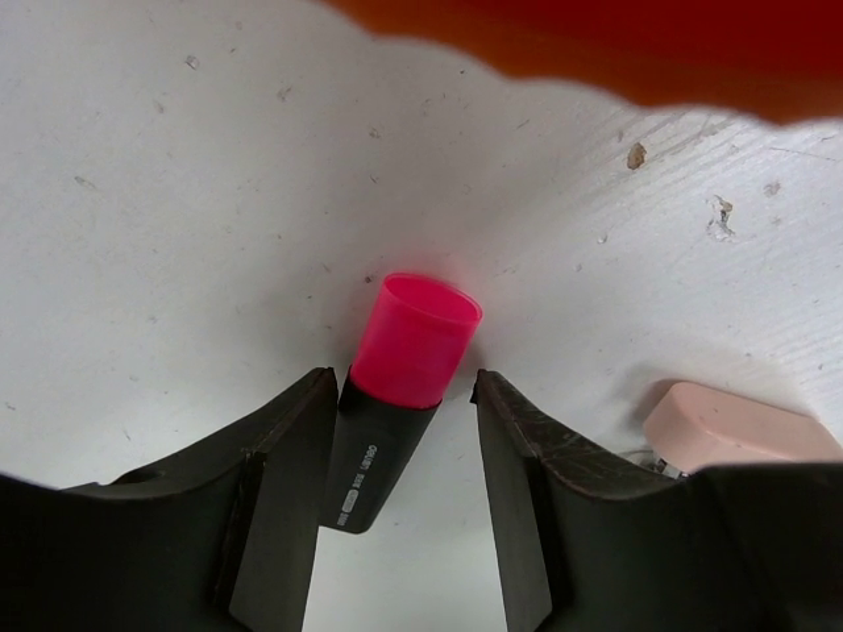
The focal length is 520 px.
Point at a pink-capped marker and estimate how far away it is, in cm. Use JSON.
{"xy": [423, 323], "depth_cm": 12.4}
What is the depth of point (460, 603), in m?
0.228
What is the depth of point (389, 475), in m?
0.162
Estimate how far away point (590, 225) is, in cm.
12.3
